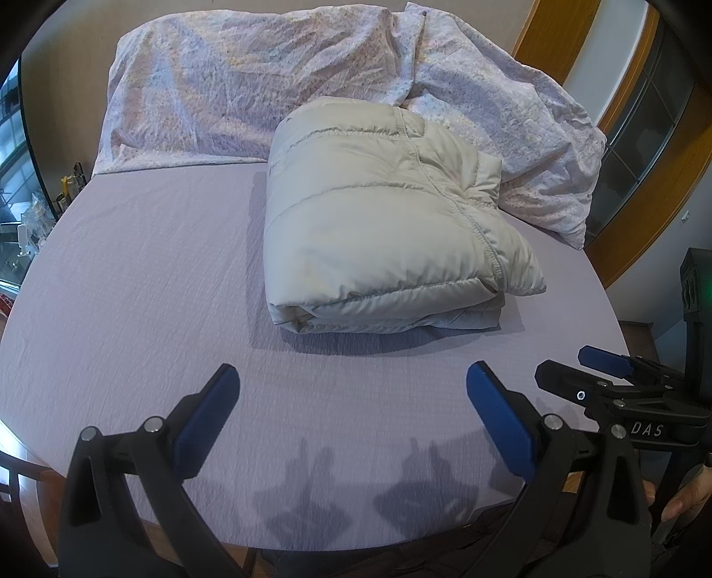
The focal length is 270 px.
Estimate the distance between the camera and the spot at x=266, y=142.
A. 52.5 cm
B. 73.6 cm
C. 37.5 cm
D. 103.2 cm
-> C.
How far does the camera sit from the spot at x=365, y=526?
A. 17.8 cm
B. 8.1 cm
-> A.
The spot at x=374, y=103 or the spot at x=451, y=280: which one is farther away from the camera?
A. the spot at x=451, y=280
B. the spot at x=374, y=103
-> B.
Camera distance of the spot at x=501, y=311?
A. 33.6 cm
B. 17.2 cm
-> A.
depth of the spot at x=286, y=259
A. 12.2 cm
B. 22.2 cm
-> B.
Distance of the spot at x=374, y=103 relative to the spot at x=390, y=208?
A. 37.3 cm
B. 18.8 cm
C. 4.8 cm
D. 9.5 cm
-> B.
